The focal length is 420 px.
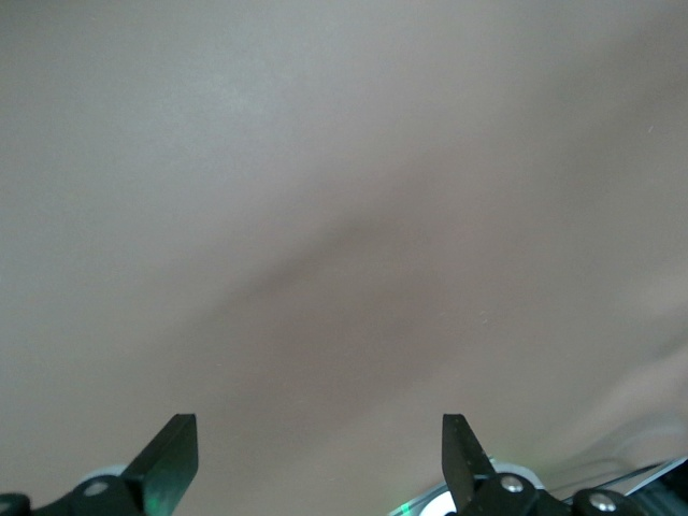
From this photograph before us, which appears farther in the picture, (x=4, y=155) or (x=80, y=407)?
(x=80, y=407)

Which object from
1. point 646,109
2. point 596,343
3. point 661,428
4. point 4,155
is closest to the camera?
point 4,155

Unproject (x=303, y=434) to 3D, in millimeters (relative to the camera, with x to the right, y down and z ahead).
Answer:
(-65, 254, 614)

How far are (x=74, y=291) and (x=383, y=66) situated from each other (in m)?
0.461

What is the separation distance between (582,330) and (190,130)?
627 mm

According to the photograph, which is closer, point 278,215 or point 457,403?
point 278,215

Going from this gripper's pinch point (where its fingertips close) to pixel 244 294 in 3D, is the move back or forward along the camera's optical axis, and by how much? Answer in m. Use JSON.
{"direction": "forward", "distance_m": 0.375}

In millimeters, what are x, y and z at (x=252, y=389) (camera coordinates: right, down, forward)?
(-133, 177, 579)

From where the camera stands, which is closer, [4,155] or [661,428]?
[4,155]

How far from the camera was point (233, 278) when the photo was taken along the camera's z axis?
1.745 feet

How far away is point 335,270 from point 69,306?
1.090 ft

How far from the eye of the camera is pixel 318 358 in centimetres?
58.3

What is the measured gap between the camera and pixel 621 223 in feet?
1.982

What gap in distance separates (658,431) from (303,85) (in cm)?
83.0

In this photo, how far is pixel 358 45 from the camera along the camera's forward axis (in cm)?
48.0

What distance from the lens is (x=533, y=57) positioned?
517 millimetres

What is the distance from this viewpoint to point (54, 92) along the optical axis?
442 millimetres

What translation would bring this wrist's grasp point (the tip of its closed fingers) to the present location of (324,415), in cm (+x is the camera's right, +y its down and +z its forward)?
(-2.4, 16.2, 44.6)

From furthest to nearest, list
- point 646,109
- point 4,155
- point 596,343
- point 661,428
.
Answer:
point 661,428, point 596,343, point 646,109, point 4,155

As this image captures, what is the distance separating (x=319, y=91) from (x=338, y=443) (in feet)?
1.622

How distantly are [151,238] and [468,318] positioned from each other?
1.443 ft

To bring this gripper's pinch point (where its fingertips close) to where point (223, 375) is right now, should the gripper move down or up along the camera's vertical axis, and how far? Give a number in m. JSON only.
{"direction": "down", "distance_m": 0.092}

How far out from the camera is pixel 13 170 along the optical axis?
45.6cm

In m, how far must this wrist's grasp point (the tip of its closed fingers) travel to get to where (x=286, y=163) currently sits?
0.389

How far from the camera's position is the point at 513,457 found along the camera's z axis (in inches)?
27.36

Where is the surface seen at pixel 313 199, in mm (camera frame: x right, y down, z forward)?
(-42, -79, 520)

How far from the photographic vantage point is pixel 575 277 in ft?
2.024
